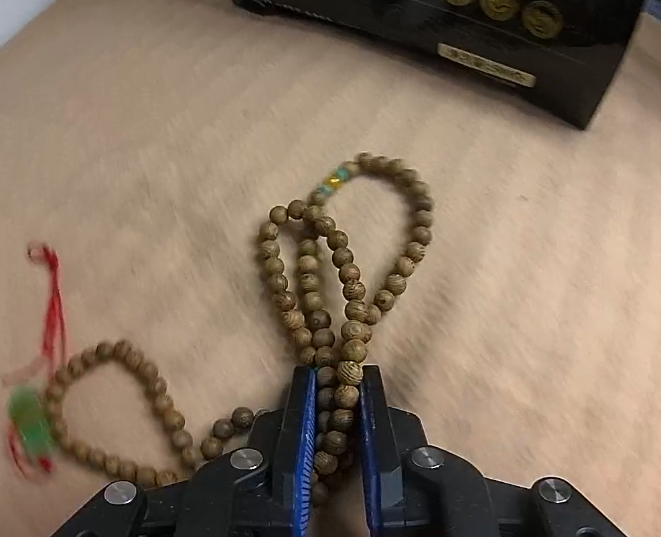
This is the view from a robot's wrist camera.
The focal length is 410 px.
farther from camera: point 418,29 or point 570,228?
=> point 418,29
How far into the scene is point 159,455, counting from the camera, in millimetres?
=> roughly 110 mm
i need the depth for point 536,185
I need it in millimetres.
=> roughly 146 mm
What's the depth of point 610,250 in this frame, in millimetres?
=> roughly 132 mm
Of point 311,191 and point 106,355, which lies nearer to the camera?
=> point 106,355
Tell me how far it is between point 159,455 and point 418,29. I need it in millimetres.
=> roughly 204 mm
